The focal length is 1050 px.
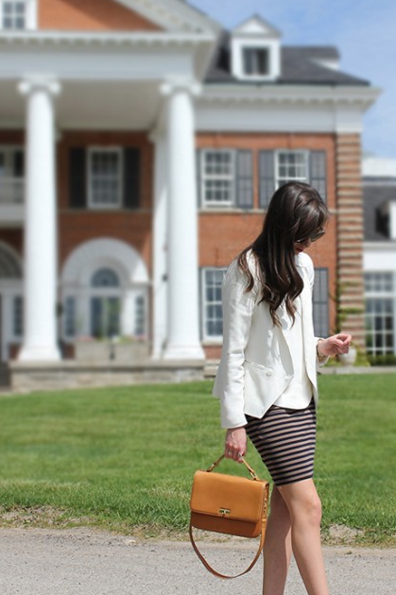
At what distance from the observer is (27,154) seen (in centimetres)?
2662

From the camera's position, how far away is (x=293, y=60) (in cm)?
3380

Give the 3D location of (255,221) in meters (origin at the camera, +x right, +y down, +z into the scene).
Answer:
(0.42, -0.55, 7.55)

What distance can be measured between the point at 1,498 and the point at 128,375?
1681cm

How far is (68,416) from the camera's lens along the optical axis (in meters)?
15.1

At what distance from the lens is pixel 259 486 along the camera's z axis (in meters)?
4.69

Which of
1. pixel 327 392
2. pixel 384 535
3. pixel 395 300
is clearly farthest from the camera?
pixel 395 300

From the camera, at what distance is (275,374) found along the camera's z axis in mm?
4699

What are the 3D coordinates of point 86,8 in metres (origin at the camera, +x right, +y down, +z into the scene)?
(-2.91, -7.52, 26.88)

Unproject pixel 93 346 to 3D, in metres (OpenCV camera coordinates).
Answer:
(-2.74, 1.27, 27.48)

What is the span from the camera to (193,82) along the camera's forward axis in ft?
87.8

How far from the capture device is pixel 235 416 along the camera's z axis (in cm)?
464

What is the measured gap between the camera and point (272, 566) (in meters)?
4.82

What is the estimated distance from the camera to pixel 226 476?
4.82 m

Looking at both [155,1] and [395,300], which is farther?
[395,300]

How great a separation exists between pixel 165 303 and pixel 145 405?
16.9 metres

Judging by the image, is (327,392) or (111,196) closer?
(327,392)

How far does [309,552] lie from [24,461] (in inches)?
265

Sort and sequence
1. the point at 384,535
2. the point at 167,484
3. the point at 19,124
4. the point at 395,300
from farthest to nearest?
the point at 395,300 > the point at 19,124 > the point at 167,484 > the point at 384,535

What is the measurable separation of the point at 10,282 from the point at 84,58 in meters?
8.30

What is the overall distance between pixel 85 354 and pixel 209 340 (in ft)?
11.2

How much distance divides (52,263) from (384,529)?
781 inches

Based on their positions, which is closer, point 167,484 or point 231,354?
point 231,354
